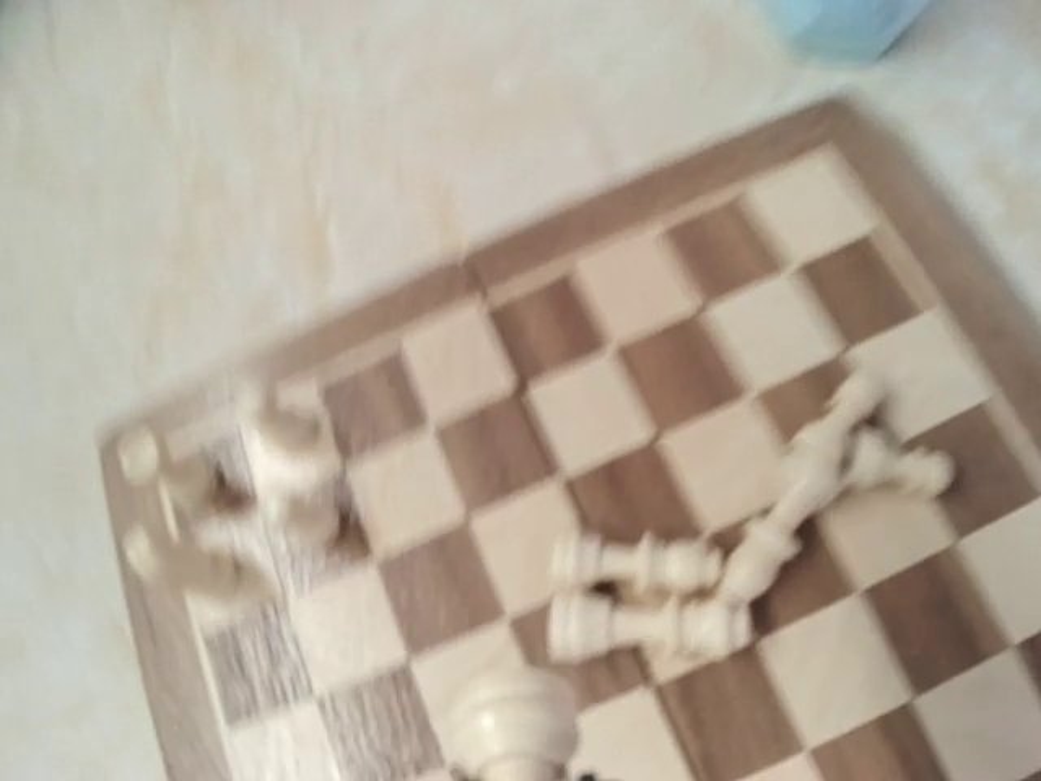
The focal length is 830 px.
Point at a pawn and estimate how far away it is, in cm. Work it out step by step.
Pixel: (685, 565)
Opposite edges: (552, 558), (721, 566)
Apparent size = sqrt((721 - 552)**2 + (566 - 558)**2) = 169 px
True size ~ 4.3 cm
Depth = focal length * true size / apparent size = 830 * 4.3 / 169 = 21.1 cm
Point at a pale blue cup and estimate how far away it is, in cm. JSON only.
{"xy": [854, 31], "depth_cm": 26.9}
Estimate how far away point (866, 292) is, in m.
0.232
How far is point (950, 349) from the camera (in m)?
0.220
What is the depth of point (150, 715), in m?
0.230
